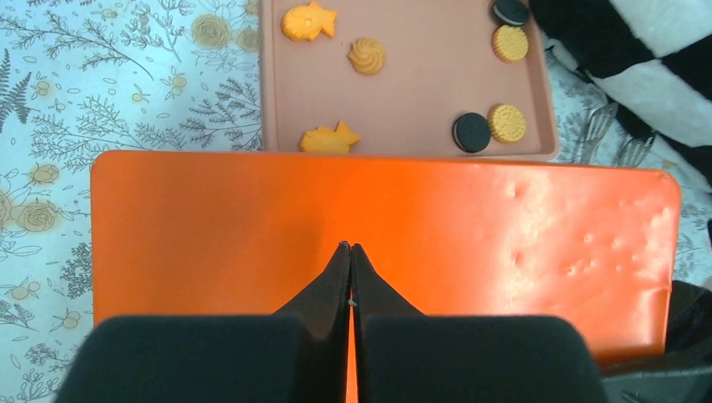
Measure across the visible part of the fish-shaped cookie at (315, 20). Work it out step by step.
True size ≈ 5.7 cm
Edges: (281, 22), (334, 19)
Apparent size = √((334 − 281)² + (22 − 19)²) = 53 px
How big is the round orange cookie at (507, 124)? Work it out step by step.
True size ≈ 4.8 cm
Edges: (502, 105), (512, 143)
Apparent size = √((512 − 502)² + (143 − 105)²) = 39 px
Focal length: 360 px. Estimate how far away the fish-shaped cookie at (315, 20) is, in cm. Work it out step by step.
Depth = focal length × true size / apparent size = 360 × 5.7 / 53 = 38.7 cm
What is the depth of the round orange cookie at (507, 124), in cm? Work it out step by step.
Depth = focal length × true size / apparent size = 360 × 4.8 / 39 = 44.3 cm
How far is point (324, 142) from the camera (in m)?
0.361
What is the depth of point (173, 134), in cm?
35.8
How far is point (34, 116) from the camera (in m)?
0.329
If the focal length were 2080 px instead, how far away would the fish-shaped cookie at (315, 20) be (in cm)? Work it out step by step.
Depth = focal length × true size / apparent size = 2080 × 5.7 / 53 = 223.7 cm
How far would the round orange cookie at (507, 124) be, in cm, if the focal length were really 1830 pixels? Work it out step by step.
Depth = focal length × true size / apparent size = 1830 × 4.8 / 39 = 225.2 cm
